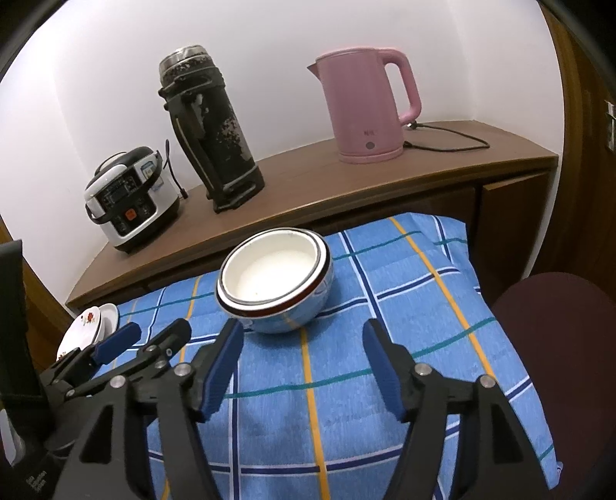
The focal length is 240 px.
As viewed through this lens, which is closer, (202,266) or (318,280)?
(318,280)

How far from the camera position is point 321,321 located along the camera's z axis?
244mm

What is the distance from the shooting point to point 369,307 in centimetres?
23.8

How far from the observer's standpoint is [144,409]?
5.9 centimetres

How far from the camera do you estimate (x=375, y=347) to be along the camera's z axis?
96mm

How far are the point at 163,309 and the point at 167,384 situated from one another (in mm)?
320

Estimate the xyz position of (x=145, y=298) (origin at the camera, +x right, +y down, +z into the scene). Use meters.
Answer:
(-0.291, 0.067, 0.370)

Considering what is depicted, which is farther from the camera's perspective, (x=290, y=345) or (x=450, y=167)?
(x=450, y=167)

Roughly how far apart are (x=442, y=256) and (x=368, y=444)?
0.734 feet

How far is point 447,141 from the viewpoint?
0.41 m

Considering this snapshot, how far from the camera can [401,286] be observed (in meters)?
0.24

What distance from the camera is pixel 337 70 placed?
314 mm

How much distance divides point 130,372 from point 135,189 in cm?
43.7

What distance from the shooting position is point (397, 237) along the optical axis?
0.980ft

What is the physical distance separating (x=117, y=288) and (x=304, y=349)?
44.6 centimetres

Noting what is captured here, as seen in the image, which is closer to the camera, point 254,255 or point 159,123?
point 254,255

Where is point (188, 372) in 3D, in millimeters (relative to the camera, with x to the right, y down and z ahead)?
(-40, 39, 71)
